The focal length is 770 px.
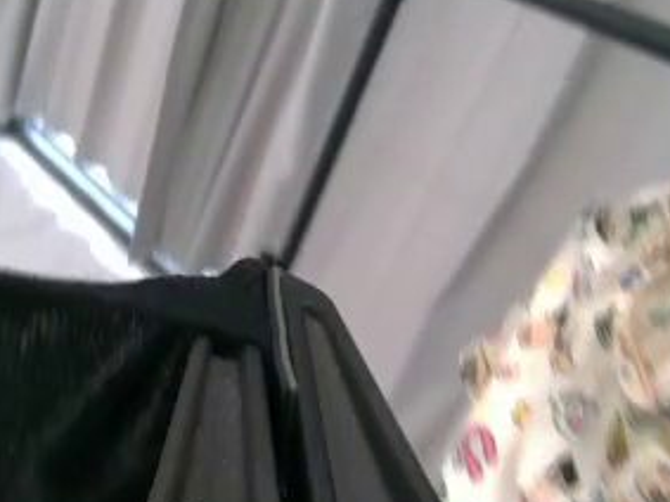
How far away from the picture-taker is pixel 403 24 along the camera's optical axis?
1643 millimetres

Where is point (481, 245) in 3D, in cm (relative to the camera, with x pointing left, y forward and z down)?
(-28.0, 160.3, -0.9)

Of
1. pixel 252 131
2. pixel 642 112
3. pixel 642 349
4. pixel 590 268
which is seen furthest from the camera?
pixel 252 131

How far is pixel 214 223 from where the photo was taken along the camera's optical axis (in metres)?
2.082

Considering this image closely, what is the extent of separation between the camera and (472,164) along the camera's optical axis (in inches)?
62.86

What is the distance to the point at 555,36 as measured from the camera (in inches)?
57.69

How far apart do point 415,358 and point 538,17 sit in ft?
2.318

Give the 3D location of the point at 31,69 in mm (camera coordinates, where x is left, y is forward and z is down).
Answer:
(1095, 2687, -660)

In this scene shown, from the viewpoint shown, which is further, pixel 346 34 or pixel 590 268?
pixel 346 34

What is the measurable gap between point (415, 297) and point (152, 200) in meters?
0.852

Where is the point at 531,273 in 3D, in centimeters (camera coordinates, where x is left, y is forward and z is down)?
(-36.2, 154.5, 4.6)

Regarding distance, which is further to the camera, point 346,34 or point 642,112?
point 346,34

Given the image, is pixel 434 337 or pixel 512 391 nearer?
pixel 512 391

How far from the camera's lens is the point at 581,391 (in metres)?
0.669

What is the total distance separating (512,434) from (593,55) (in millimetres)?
880

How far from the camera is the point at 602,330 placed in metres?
0.661

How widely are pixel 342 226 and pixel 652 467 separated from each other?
1.288 metres

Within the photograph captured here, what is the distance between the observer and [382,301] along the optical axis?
1751mm

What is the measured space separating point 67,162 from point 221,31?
910 mm

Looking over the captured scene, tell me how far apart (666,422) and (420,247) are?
115.0cm

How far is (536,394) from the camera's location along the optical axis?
771mm

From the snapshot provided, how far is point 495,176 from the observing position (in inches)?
61.90

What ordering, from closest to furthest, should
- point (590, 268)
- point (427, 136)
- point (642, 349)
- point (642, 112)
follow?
point (642, 349), point (590, 268), point (642, 112), point (427, 136)
